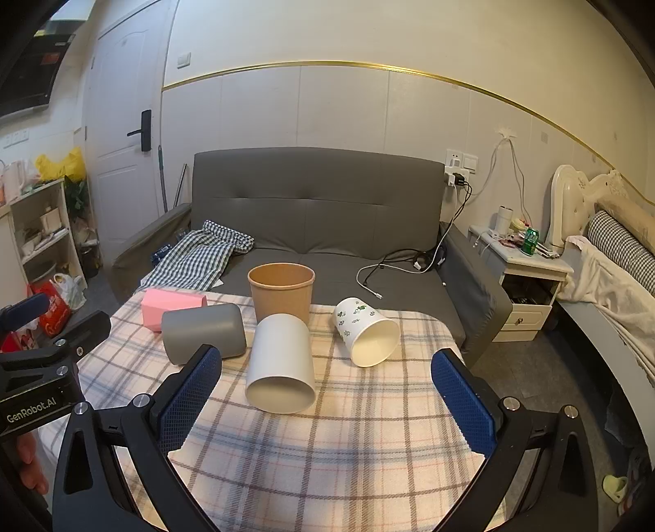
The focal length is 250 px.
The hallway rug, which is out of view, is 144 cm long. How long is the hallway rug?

144 cm

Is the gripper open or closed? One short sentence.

The gripper is open.

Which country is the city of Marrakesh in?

Morocco

Estimate how far from the lens the upright brown paper cup at pixel [281, 289] is. (in inches)

11.6 inches

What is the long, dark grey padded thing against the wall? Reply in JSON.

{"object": "sofa"}

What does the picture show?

A robot gripper reaches toward several cups on a plaid-covered surface, with a grey sofa behind it and a bed and nightstand to the right.

